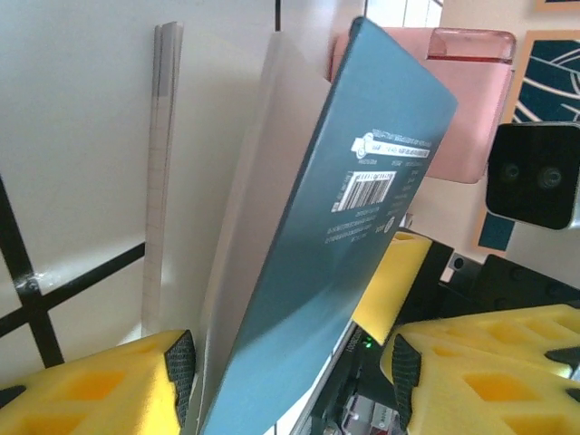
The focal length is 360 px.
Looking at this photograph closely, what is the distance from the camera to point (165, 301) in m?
0.107

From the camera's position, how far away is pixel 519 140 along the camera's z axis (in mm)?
152

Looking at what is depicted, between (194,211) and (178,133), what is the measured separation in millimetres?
24

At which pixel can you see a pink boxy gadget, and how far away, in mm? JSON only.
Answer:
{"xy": [469, 127], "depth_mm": 143}

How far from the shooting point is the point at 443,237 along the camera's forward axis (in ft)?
2.002

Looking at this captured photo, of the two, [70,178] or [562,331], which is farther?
[562,331]

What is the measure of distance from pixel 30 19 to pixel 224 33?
54 mm

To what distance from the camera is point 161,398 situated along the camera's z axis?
73 millimetres

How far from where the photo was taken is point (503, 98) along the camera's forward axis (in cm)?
13.9

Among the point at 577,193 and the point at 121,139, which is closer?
the point at 121,139

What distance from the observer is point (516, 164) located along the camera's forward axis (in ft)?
0.509

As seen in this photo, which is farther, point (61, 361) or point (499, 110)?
point (499, 110)

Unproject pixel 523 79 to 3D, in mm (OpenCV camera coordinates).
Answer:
(317, -189, 478)

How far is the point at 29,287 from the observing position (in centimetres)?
7.1

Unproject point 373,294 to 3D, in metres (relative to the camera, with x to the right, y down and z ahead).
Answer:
(0.040, 0.035, 0.167)

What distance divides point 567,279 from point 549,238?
0.018m

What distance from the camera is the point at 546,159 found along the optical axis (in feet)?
0.471

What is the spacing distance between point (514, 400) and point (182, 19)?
0.110 meters

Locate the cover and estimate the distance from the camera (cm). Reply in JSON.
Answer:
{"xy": [363, 227], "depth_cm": 10.3}
